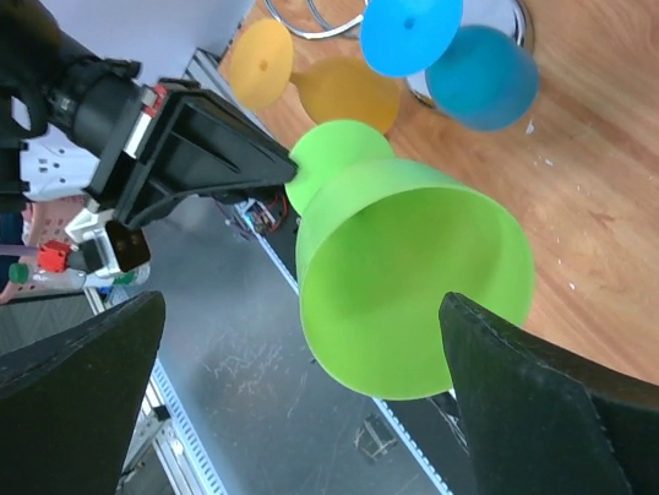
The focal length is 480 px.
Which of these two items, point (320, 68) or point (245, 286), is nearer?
point (320, 68)

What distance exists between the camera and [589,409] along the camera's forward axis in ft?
0.227

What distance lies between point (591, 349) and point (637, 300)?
0.204 feet

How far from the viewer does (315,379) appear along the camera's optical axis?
0.654m

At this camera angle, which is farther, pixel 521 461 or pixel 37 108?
pixel 37 108

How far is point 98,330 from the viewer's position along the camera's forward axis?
107 millimetres

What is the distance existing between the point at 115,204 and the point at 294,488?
52.3 centimetres

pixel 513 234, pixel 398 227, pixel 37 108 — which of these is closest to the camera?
pixel 513 234

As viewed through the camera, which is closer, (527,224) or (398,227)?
(398,227)

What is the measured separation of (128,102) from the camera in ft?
0.918

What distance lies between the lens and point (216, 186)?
30.8 cm

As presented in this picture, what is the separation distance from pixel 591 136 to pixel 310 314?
0.402 m

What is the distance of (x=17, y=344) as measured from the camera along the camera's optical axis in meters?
2.906

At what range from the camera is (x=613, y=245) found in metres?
0.449

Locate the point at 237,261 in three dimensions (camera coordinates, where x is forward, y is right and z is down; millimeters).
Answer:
(753, -146, 22)

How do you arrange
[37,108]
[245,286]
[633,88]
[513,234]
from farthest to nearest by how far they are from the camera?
[245,286]
[633,88]
[37,108]
[513,234]

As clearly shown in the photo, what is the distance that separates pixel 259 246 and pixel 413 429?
1.111ft

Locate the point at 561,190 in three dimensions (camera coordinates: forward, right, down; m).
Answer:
(0.477, 0.232, -0.057)

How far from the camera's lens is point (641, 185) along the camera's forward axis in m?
0.437

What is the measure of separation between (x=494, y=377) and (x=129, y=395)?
90 millimetres

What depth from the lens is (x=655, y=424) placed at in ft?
0.183

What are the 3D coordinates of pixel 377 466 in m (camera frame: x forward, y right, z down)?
(0.593, 0.060, 0.271)

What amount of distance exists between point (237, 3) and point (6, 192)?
49.8 centimetres
